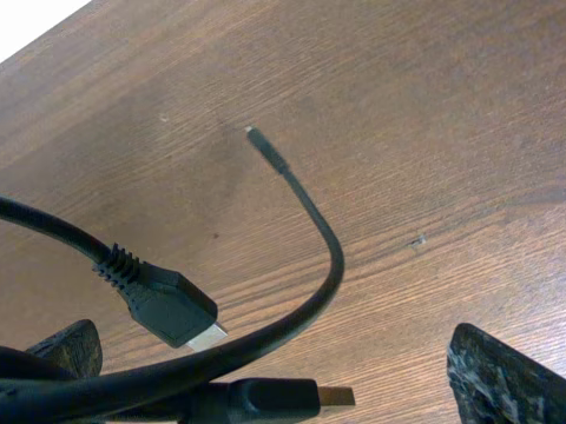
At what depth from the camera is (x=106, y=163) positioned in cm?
40.4

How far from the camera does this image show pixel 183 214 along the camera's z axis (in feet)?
1.20

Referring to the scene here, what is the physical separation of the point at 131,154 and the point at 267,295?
8.12 inches

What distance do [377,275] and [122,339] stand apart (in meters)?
0.25

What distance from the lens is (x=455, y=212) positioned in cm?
29.4

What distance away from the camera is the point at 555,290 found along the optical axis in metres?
0.27

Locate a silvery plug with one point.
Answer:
(206, 337)

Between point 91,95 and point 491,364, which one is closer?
point 491,364

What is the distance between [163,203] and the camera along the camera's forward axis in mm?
374

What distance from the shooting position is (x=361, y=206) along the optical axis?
317 mm

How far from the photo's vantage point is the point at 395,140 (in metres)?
0.32

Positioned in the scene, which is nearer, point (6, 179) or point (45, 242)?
point (45, 242)

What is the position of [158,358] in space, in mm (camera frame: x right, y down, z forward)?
(-115, 135, 349)

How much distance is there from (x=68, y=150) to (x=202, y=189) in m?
0.18

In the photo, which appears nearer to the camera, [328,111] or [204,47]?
[328,111]

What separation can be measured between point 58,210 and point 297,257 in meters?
0.28

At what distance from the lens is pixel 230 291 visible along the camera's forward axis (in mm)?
338

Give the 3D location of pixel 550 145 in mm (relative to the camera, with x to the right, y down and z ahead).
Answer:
(197, -49, 282)
